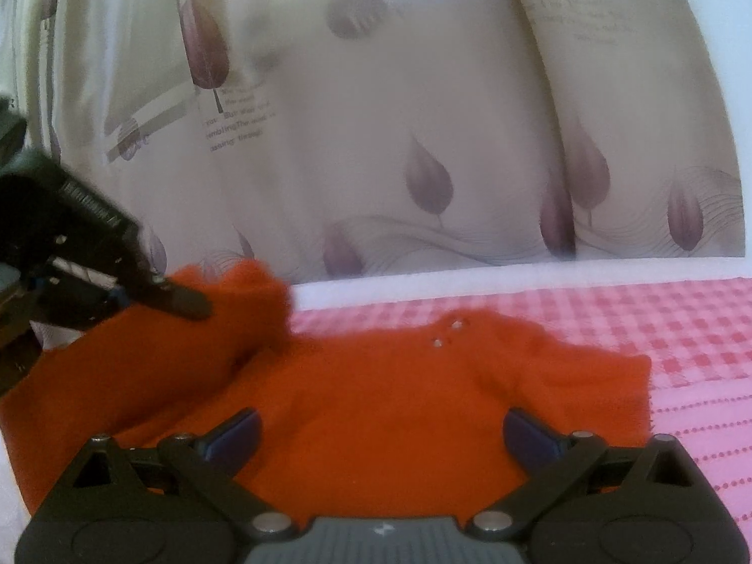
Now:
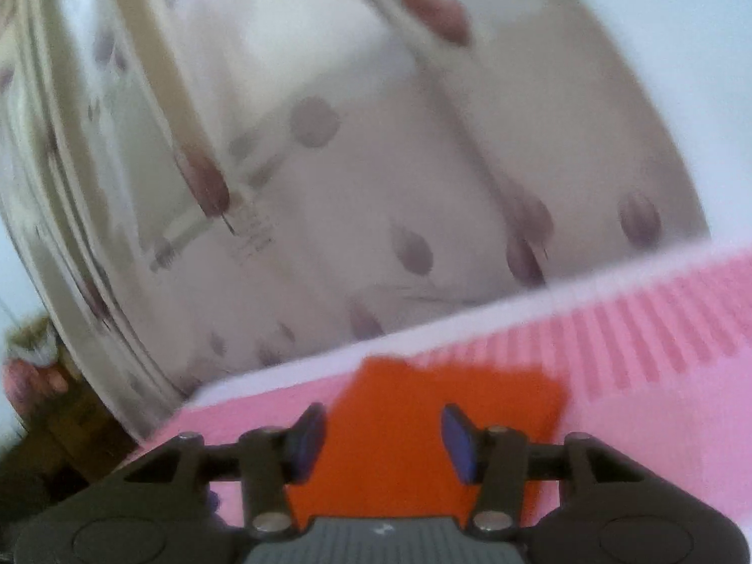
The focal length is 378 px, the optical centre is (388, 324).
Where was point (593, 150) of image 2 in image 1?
[660, 126]
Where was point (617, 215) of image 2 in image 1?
[666, 201]
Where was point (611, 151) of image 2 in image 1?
[676, 134]
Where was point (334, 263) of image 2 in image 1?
[327, 175]
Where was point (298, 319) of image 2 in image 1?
[263, 236]
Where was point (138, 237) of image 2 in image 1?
[105, 117]
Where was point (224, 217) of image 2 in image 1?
[215, 91]
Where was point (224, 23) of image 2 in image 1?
out of view
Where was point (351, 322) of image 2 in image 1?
[325, 252]
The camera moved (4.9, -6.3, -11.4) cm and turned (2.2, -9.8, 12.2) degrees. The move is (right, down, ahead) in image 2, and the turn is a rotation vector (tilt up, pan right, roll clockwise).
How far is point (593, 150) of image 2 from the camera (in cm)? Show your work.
Match in image 1: (660, 126)
Lens distortion: too large to triangulate
Estimated depth ≈ 35.9 cm
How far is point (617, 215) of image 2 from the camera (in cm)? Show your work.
Match in image 1: (666, 201)
Lens distortion: too large to triangulate
Estimated depth ≈ 39.1 cm
